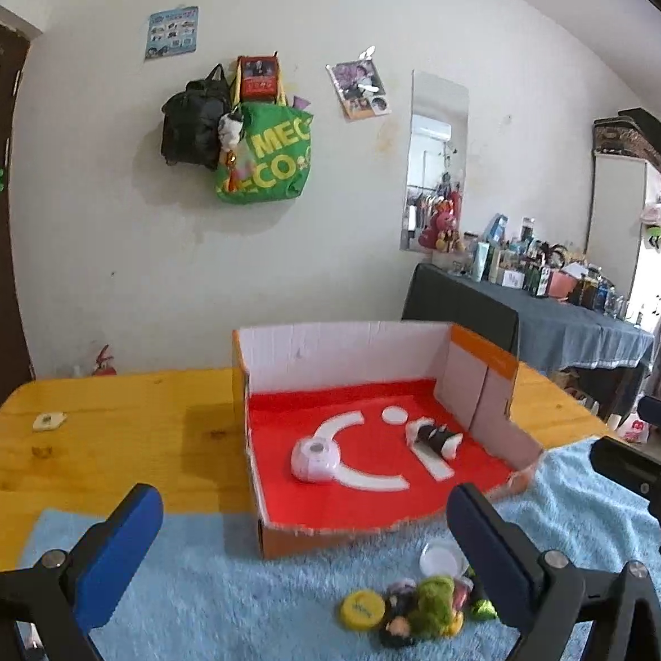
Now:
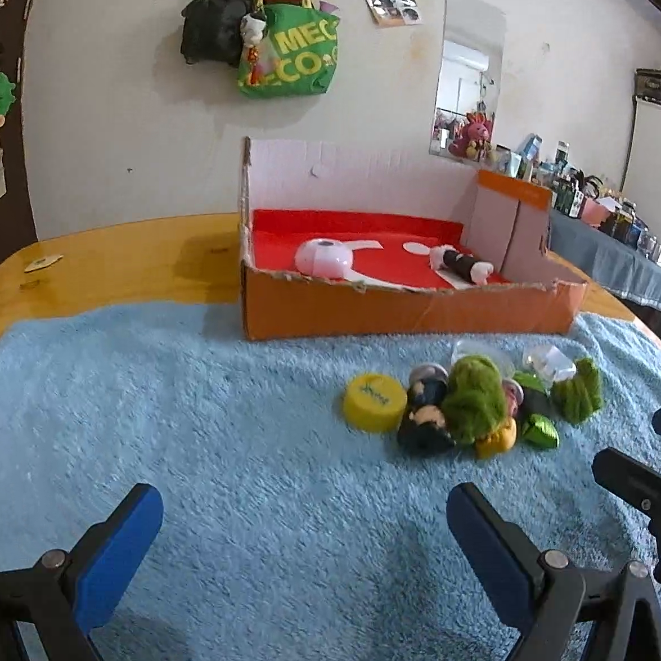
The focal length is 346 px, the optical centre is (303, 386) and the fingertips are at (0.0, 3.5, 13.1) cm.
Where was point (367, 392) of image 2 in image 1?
[357, 609]
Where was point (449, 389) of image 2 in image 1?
[414, 604]
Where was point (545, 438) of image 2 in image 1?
[487, 615]
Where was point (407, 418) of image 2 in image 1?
[384, 627]
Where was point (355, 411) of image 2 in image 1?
[349, 622]
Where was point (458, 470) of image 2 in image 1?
[420, 648]
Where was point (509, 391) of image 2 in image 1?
[460, 589]
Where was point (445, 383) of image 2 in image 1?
[412, 596]
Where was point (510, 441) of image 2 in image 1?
[457, 629]
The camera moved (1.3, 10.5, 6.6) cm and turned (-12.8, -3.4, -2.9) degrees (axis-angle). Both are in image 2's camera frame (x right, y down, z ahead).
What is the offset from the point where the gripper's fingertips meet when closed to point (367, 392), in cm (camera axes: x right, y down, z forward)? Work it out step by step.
Match in image 1: (357, 609)
Lens distortion: too large to triangulate
Depth by eye ~ 16.3 cm
Right of the camera = (x - centre x) * depth / focal length = (367 - 303) * 16.3 / 346 = 3.0 cm
Down from the camera = (y - centre y) * depth / focal length = (392 - 386) * 16.3 / 346 = 0.3 cm
From the fingertips = (right, down, depth) - fingertips = (3.0, 0.3, 16.3) - (0.0, 3.5, 13.1) = (3.0, -3.2, 3.2) cm
Between the fingers? no
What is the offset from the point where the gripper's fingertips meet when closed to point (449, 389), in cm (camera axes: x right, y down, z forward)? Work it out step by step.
Match in image 1: (414, 604)
Lens distortion: too large to triangulate
Depth by eye ~ 15.3 cm
Right of the camera ~ 6.9 cm
Down from the camera ~ 0.1 cm
From the fingertips = (right, down, depth) - fingertips = (6.9, 0.1, 15.3) - (0.0, 3.5, 13.1) = (6.9, -3.4, 2.2) cm
Between the fingers? no
